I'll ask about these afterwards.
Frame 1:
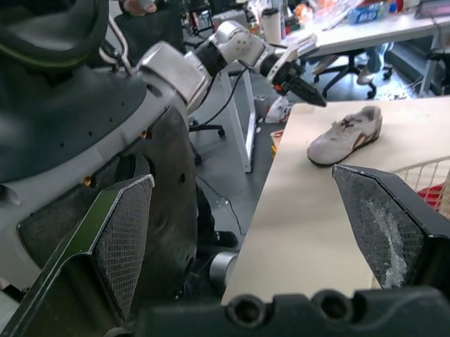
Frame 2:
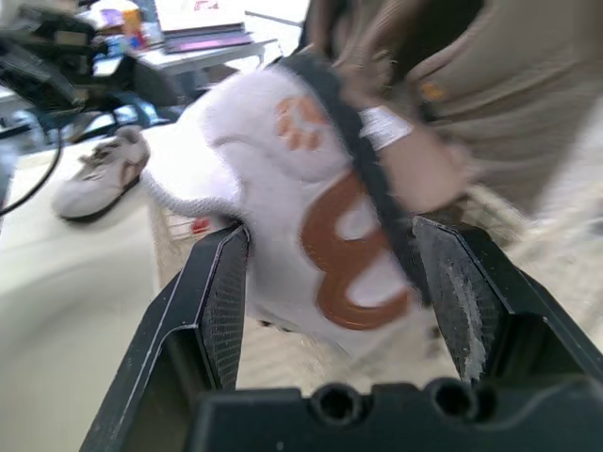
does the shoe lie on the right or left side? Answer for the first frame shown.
Right.
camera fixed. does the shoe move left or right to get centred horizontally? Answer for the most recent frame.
Right.
